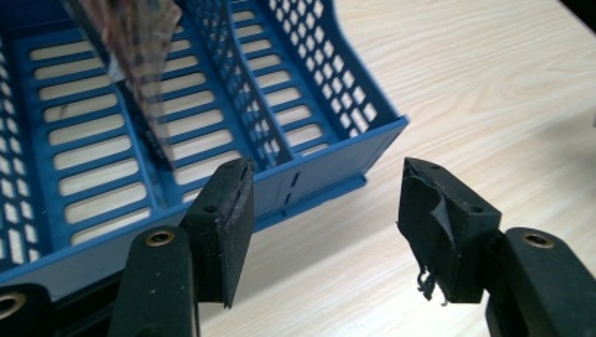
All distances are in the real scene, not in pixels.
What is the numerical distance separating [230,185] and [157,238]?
2.3 centimetres

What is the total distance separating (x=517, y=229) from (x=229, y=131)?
258 mm

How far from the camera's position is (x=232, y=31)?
228 millimetres

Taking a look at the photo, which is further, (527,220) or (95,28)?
(527,220)

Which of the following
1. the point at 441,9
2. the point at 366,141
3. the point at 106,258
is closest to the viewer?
the point at 106,258

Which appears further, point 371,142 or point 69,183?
point 69,183

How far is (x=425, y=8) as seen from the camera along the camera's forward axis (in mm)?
438

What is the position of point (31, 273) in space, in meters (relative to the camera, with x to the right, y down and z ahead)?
(-0.125, 0.049, 0.150)

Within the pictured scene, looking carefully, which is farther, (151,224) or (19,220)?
(19,220)

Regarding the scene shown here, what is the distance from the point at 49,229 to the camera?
0.24 metres

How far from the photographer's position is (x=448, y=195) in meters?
0.08

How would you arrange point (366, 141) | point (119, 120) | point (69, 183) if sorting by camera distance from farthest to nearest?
point (119, 120) → point (69, 183) → point (366, 141)

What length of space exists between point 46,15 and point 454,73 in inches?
17.43

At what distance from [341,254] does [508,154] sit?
22.9 centimetres

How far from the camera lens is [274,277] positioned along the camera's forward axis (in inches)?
9.75

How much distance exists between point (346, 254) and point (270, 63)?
213mm

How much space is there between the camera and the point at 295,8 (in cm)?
30.1

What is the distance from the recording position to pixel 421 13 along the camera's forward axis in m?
0.43

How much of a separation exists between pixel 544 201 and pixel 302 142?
0.26 metres

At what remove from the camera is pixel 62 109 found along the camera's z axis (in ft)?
0.93

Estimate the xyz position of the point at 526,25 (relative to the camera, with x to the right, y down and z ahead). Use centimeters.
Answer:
(33.9, -21.2, 46.3)

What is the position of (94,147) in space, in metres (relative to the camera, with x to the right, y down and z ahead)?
(-0.175, -0.018, 0.274)

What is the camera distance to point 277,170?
185 mm
